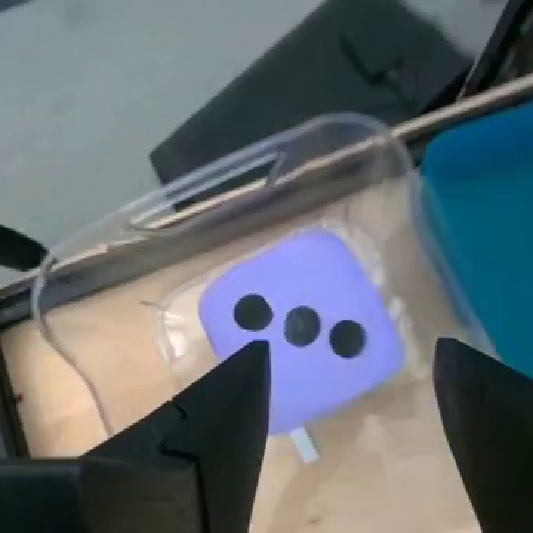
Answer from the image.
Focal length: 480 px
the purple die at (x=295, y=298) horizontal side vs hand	Left
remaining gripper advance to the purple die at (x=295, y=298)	9.8 centimetres
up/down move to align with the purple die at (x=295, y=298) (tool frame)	Down: 2.8 centimetres
